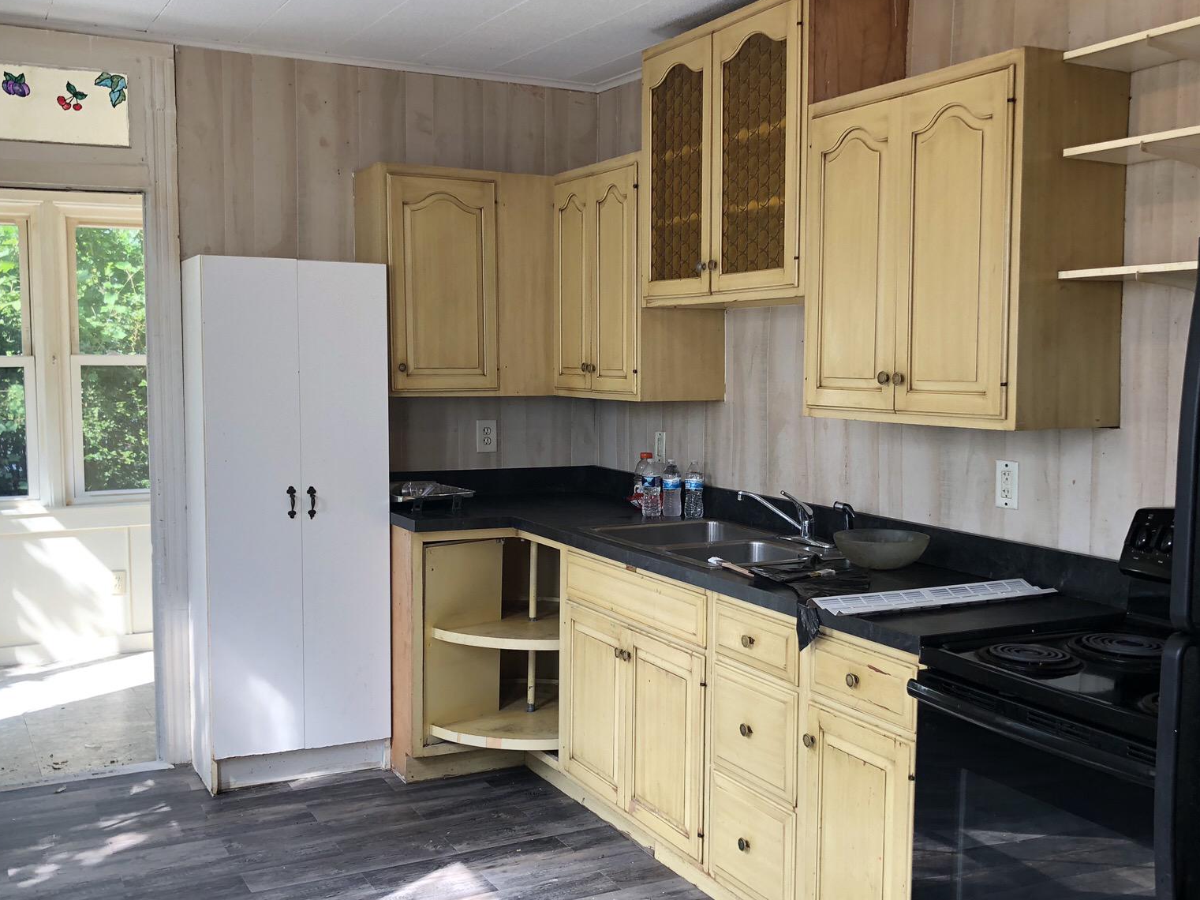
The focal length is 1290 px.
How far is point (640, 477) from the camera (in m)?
4.53
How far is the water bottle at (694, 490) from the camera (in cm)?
435.2
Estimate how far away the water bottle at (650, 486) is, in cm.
445.7
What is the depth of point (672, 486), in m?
4.43
